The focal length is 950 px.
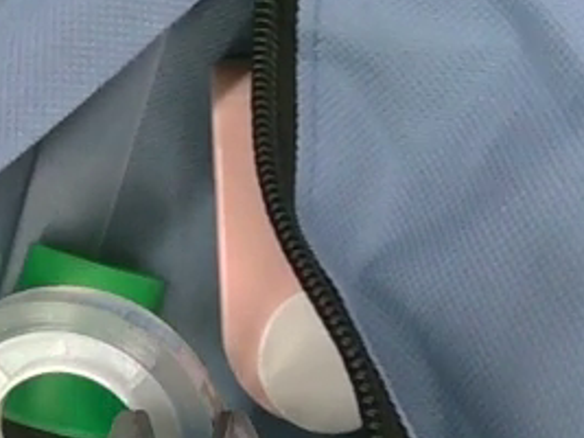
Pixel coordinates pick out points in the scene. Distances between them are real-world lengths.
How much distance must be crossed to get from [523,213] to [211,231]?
0.06 metres

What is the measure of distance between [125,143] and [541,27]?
76mm

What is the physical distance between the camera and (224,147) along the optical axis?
0.525 ft

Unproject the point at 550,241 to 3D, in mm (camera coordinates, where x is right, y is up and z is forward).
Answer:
(36, -3, 136)

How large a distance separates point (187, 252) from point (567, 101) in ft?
0.24

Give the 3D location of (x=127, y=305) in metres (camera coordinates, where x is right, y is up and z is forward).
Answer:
(-0.026, -0.014, 0.147)

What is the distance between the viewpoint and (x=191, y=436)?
0.12 meters

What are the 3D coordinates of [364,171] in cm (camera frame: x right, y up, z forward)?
(1.1, 0.7, 15.0)

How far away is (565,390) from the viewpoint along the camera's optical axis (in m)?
0.13

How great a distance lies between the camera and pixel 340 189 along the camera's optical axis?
15.0 centimetres

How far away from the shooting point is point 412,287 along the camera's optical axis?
0.478 feet

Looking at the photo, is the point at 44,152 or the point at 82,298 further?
the point at 44,152

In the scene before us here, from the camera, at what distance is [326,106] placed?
0.15m

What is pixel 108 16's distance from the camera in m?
0.14

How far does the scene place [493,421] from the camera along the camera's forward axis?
0.14 metres

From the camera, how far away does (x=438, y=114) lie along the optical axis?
14.8 centimetres

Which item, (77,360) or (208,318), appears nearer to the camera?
(77,360)

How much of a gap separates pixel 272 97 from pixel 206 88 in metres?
0.03

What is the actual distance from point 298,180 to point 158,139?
38 mm

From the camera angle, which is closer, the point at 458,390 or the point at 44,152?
the point at 458,390

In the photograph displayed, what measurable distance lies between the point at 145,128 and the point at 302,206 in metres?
0.04
